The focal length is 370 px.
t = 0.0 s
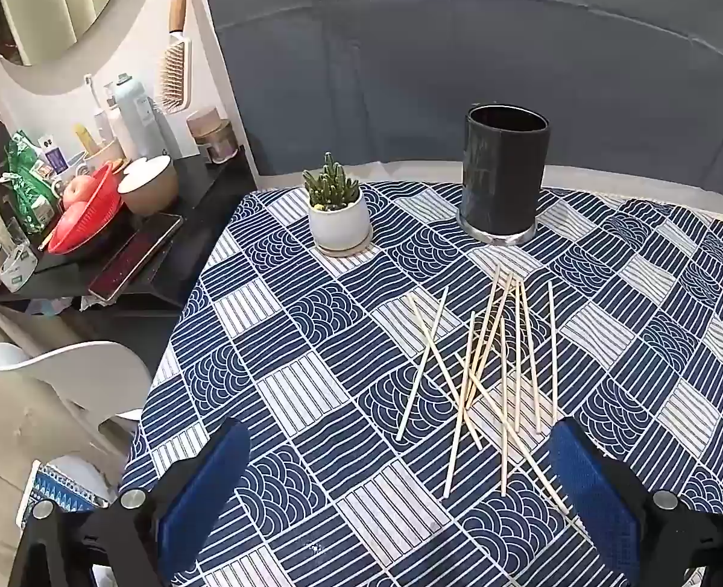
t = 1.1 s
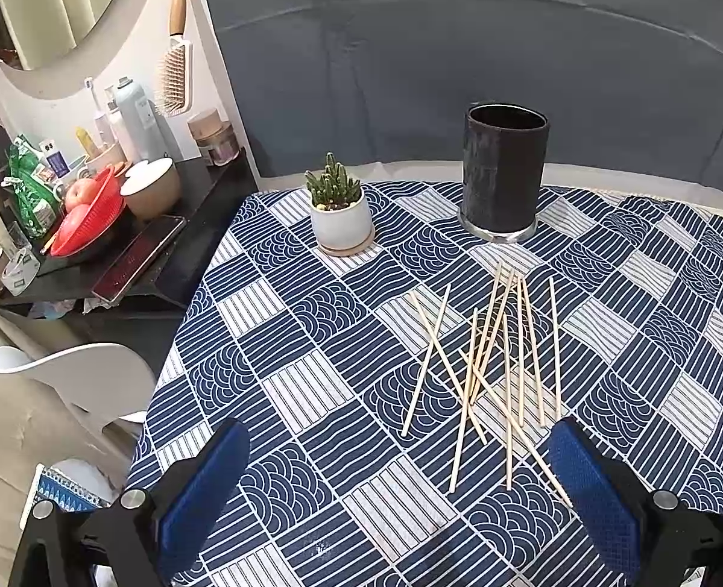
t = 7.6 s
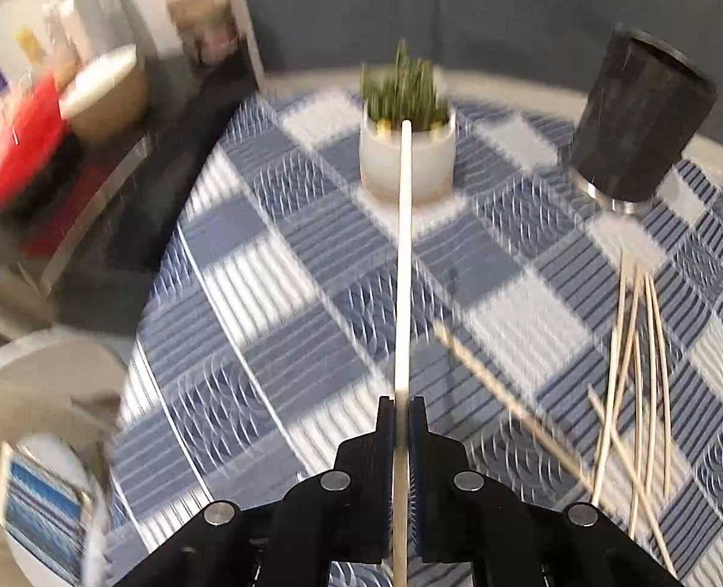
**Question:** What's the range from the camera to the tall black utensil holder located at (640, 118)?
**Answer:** ~21.3 centimeters

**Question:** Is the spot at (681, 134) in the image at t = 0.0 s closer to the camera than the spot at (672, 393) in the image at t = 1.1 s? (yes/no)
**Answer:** no

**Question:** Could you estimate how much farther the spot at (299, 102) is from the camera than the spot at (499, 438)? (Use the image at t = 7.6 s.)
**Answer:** ~18.2 centimeters

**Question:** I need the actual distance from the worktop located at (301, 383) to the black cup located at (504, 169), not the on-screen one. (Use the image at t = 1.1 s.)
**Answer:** ~33.6 centimeters

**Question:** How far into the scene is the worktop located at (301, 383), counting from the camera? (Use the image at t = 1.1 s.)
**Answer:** ~37.5 centimeters

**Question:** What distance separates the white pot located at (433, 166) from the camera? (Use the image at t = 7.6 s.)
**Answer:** ~27.3 centimeters

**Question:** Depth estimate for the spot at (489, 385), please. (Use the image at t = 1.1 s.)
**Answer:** ~33.5 centimeters

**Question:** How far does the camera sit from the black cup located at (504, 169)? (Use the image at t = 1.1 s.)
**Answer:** ~40.3 centimeters

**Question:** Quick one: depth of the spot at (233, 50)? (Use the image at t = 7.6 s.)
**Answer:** ~37.4 centimeters

